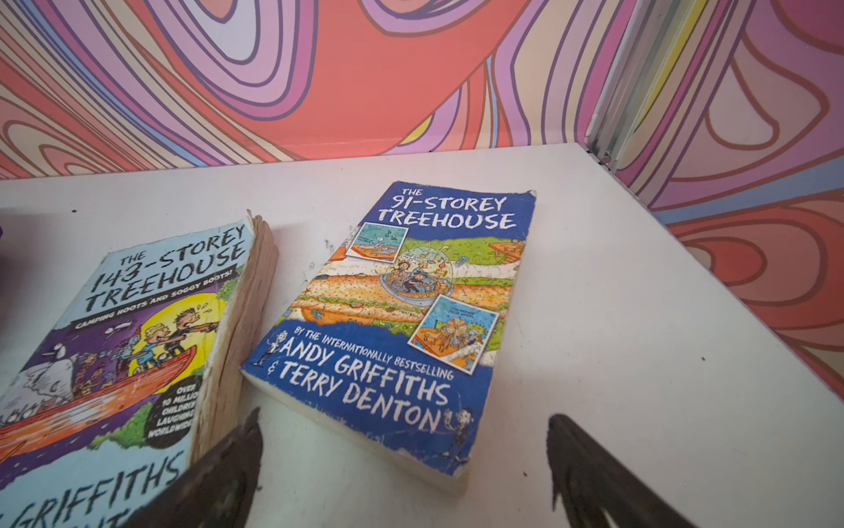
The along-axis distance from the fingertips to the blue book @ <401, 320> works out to 83 mm.
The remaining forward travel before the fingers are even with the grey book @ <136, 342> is 77 mm.
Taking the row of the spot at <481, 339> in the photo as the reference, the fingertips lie below it.
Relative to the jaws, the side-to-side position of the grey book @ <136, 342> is 168 mm left.
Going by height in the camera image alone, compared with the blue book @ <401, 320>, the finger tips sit lower.
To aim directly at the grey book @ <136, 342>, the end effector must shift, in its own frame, down.
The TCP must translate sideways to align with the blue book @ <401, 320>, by 7 mm left.
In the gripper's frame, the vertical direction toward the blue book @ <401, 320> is down.
